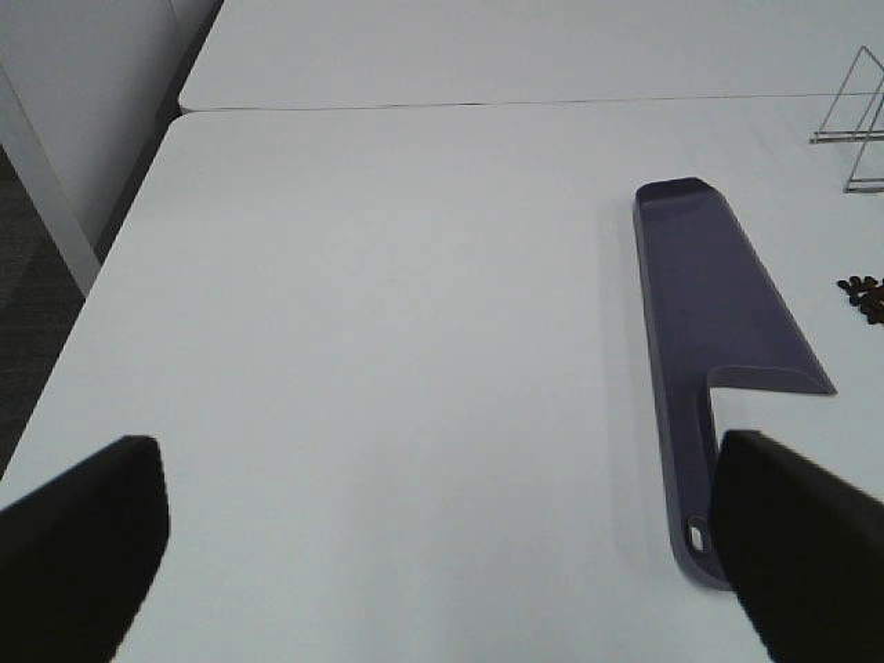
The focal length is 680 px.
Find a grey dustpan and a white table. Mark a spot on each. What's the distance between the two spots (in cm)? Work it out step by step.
Grey dustpan: pixel (718, 290), depth ≈ 49.3 cm
White table: pixel (388, 276), depth ≈ 51.1 cm
Offset in the image plane ≈ 23.9 cm
Depth offset = 51.1 − 49.3 = 1.8 cm
Straight-line distance = √(offset in the image plane² + depth offset²) = √(23.9² + 1.8²) = 24.0 cm
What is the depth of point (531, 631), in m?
0.347
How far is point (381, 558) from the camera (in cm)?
37.2
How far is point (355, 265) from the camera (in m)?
0.519
